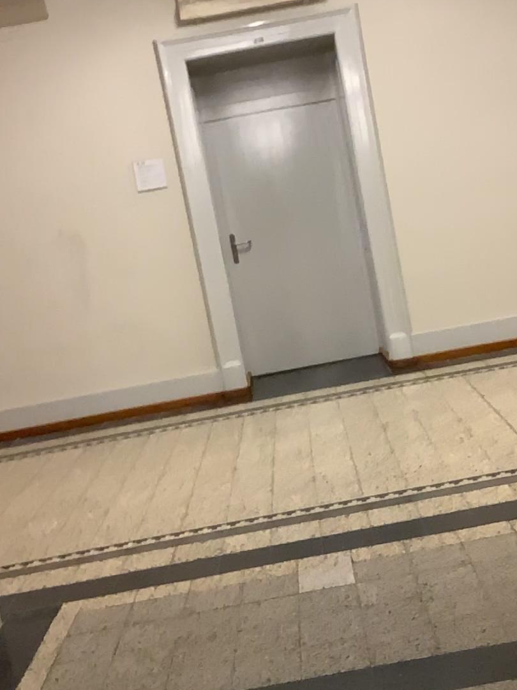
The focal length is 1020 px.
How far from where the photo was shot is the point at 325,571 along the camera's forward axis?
3.68 metres

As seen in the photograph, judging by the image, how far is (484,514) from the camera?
393 centimetres

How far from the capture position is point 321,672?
295 centimetres

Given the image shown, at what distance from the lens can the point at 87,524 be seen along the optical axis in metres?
4.76

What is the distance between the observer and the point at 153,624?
3487mm

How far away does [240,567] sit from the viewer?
153 inches

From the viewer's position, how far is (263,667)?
3.04 meters
